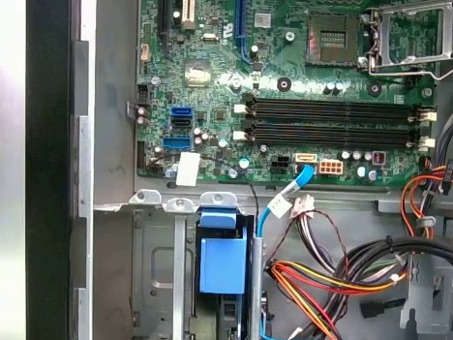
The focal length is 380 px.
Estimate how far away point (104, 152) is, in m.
0.249
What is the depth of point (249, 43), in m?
0.310
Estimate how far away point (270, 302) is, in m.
0.336
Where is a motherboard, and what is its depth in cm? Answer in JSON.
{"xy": [256, 83], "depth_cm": 30.9}
